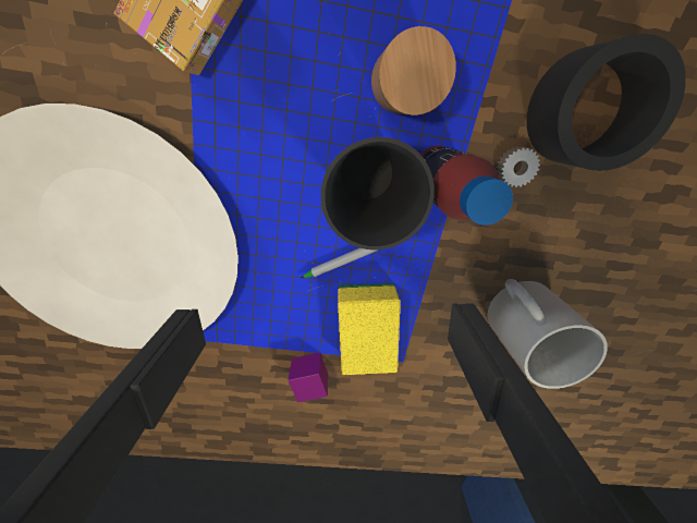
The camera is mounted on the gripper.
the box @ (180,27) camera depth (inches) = 9.4
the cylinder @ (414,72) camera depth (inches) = 9.1
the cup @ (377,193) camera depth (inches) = 12.8
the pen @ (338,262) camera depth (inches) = 13.7
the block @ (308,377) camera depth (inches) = 15.0
